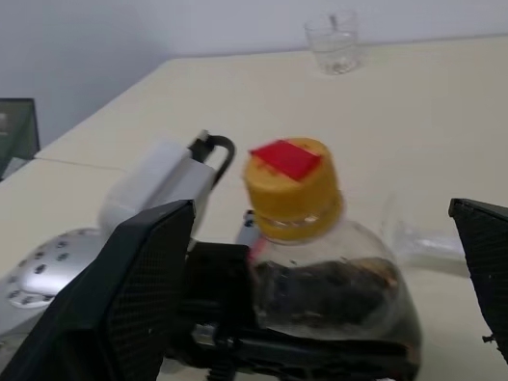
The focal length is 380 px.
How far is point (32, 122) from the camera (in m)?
0.809
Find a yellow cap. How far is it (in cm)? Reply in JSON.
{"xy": [292, 184], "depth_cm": 11.1}
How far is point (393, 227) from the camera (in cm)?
33.5
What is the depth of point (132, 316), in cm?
6.4
